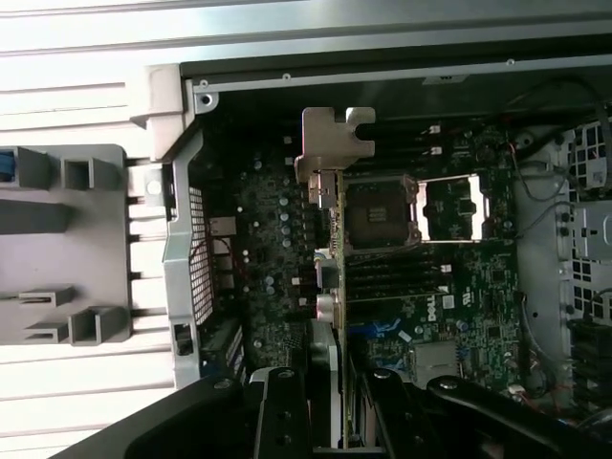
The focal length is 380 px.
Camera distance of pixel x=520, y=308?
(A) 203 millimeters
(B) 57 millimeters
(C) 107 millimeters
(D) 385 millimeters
D
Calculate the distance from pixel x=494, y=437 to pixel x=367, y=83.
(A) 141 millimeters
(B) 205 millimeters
B
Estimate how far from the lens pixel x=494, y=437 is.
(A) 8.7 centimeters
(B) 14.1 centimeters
A
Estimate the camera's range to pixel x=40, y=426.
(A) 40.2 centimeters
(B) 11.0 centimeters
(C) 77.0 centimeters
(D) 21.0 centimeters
A
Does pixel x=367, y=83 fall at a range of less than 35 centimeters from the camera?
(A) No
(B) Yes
B
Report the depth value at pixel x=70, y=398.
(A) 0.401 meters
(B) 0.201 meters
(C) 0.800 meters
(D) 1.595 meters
A
